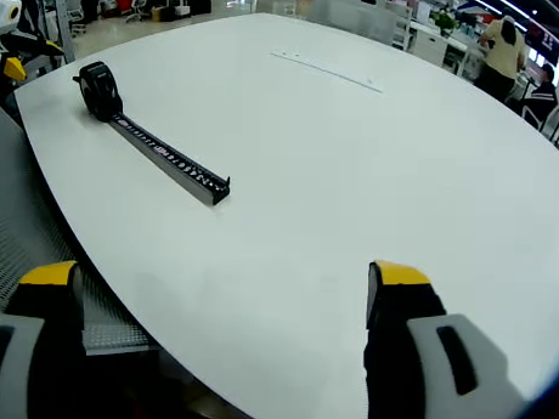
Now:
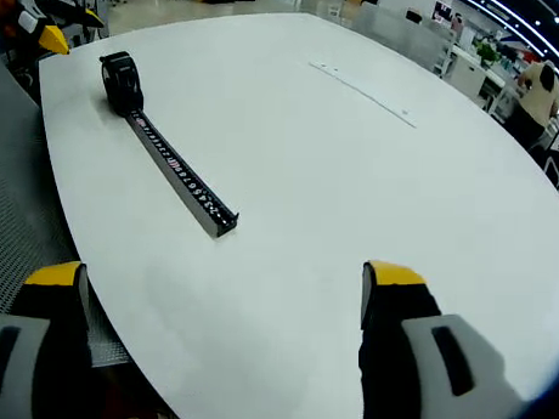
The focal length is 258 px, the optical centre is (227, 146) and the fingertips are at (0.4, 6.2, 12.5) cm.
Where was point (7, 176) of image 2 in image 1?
[1, 178]
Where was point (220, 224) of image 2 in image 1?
[214, 191]
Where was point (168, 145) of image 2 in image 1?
[152, 136]
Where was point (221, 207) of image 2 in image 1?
[212, 176]
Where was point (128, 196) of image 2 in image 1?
[120, 185]
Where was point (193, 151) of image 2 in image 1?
[178, 138]
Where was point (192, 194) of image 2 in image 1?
[183, 172]
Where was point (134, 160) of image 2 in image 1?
[120, 156]
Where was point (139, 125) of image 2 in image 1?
[121, 126]
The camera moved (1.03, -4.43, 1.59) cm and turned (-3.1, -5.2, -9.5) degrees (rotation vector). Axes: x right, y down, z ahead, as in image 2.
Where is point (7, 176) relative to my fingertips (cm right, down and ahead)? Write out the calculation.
In image 1: (1, 178)
Lens distortion: too large to triangulate
Depth ≈ 20.1 cm
Right of the camera ≈ -23.6 cm
Down from the camera ≈ 3.3 cm
Offset = (right, down, depth) − fingertips = (-23.6, 3.3, 20.1) − (0.4, 6.2, 12.5) = (-24.0, -2.9, 7.6) cm
Between the fingers? no
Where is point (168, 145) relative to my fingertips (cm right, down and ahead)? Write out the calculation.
In image 1: (152, 136)
Lens distortion: small
Corrected for the turn = (152, 136) rotated by (3.1, 5.2, 9.5) degrees = (180, 112)
Disparity in y = 112 − 145 = -33 px
Pixels from centre = 112 − 146 = -34 px
Depth = (focal length × move down − pixels from centre × move ahead) ÷ disparity = (258 × (-4.43) − (-34) × 1.59) ÷ (-33) = (-1142.94 − (-54.06)) ÷ (-33) = -1088.88 ÷ (-33) = 33.0 cm
Right of the camera ≈ -7.7 cm
Down from the camera ≈ -0.2 cm
Offset = (right, down, depth) − fingertips = (-7.7, -0.2, 33.0) − (0.4, 6.2, 12.5) = (-8.1, -6.4, 20.5) cm
Between the fingers? no
